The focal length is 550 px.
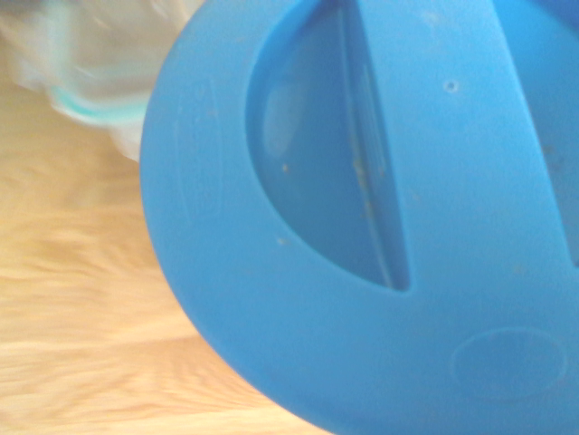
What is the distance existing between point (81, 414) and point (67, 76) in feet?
0.738

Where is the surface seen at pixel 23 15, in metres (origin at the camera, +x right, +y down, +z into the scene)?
(-0.157, -0.115, 0.324)

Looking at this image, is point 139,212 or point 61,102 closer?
point 61,102

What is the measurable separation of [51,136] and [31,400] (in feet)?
0.624

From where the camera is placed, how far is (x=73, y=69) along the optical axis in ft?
1.194

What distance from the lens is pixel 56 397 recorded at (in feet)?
1.234

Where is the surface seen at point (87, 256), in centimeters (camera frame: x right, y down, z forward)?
(-14.6, 3.2, 39.7)

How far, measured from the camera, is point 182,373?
37.7 cm

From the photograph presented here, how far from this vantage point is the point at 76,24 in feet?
1.225

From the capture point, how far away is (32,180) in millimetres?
412

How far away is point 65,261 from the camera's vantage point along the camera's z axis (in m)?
0.397

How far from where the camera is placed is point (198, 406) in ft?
1.221

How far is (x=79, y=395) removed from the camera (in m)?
0.376

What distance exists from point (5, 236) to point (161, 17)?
0.634 feet

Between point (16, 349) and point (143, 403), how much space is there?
3.83 inches

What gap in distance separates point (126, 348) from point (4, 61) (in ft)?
0.806

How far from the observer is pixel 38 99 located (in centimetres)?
42.6

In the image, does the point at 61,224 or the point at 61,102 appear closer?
the point at 61,102

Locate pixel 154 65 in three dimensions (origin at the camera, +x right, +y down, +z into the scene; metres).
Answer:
(-0.092, -0.099, 0.371)

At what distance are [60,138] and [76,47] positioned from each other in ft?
0.261
